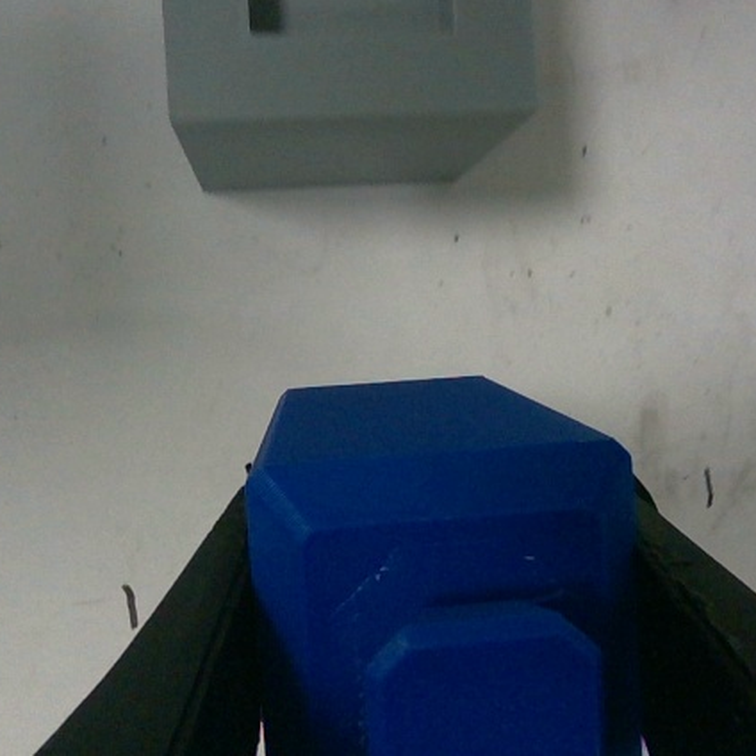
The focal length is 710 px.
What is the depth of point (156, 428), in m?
0.239
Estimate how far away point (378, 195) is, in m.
0.249
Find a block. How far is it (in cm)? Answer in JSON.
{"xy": [350, 41], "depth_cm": 16.8}
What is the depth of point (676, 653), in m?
0.076
